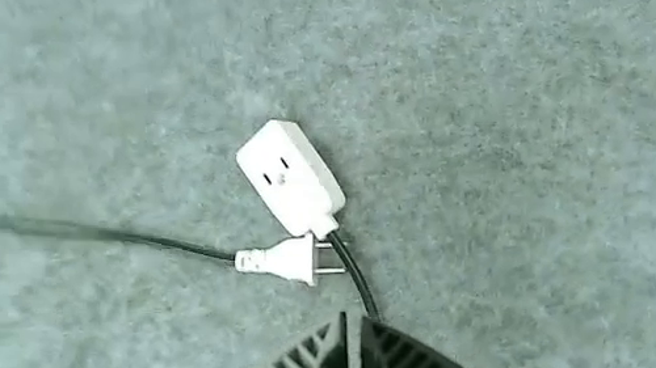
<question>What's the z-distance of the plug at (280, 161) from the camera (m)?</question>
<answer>I'd estimate 0.251 m.</answer>
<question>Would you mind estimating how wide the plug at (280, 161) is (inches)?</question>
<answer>I'd estimate 1.2 in.</answer>
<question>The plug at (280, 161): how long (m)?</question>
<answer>around 0.052 m</answer>
